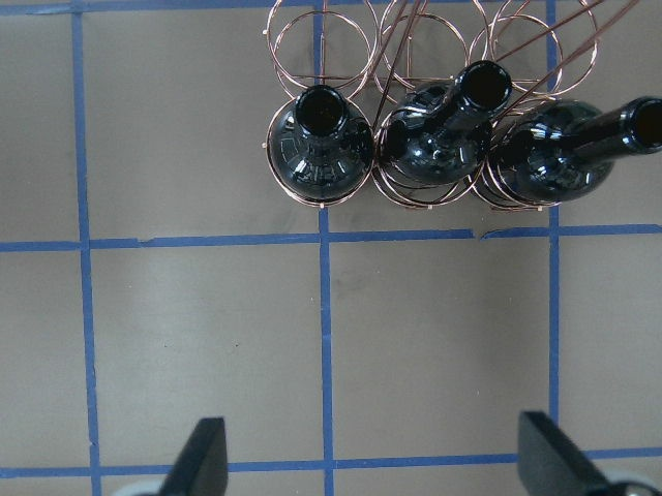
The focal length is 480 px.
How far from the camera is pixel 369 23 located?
48.2cm

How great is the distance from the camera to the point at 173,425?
0.499 meters

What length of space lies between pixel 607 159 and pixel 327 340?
316 millimetres

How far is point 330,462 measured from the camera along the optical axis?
50.3cm

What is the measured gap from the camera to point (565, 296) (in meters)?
0.497

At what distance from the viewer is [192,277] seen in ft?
1.614

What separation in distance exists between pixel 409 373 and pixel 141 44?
43.3 centimetres

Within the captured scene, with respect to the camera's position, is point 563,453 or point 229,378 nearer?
point 563,453

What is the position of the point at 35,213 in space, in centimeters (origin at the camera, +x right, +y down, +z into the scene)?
(-30.8, -3.2, 48.7)

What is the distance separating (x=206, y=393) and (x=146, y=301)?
11.4 centimetres

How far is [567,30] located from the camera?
48.5 centimetres

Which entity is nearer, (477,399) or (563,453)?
(563,453)

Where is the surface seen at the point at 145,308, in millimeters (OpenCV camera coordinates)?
(-198, 66, 493)

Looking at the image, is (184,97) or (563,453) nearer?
(563,453)

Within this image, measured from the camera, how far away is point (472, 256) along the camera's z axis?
494mm

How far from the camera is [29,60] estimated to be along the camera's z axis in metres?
0.479

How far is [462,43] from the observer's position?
1.575 ft

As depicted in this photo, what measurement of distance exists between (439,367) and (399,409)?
6.1 centimetres

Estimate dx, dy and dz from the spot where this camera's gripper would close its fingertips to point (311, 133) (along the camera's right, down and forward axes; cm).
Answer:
(-2.3, -11.4, 7.4)

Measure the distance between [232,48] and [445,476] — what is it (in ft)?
1.630

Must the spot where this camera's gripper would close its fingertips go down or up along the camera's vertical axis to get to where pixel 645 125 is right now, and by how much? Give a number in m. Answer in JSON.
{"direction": "up", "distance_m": 0.120}

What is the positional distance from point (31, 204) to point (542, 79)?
0.530m

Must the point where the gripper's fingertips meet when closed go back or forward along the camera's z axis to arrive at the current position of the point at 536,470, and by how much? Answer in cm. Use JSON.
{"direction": "back", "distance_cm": 2.7}

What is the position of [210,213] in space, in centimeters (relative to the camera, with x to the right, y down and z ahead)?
(-13.0, -3.2, 48.9)

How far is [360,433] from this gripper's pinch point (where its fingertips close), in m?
0.370
